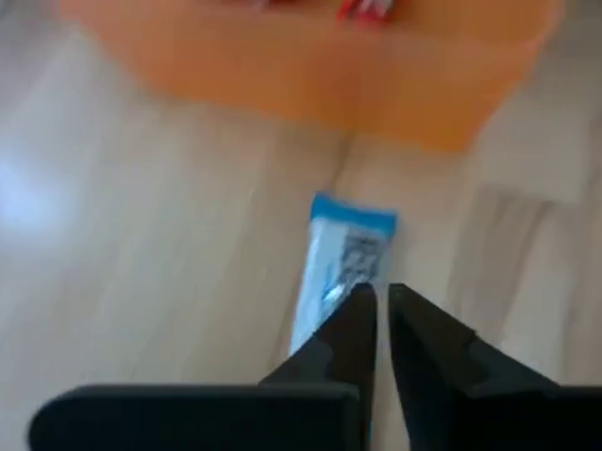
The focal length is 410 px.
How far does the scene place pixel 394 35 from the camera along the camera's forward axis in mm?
116

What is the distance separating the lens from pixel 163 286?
0.170m

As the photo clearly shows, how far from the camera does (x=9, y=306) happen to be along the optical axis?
0.587 ft

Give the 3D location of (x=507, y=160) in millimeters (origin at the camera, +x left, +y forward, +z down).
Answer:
(-88, 165, -28)

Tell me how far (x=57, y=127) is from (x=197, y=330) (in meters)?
0.127

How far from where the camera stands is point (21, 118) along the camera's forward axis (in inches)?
8.48

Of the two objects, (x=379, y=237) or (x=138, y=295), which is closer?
(x=379, y=237)

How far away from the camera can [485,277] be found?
149 millimetres

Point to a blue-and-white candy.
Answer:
[341,271]

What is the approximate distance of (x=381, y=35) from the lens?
117 mm

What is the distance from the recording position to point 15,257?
0.187 meters

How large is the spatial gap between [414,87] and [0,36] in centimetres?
23.3

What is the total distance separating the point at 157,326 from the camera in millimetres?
165

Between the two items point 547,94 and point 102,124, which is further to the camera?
point 102,124

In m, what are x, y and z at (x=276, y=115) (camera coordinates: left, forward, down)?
(0.011, 0.190, -0.051)

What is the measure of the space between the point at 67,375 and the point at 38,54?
16.9 centimetres

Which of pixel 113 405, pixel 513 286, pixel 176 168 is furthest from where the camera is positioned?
pixel 176 168

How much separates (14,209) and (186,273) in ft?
0.295
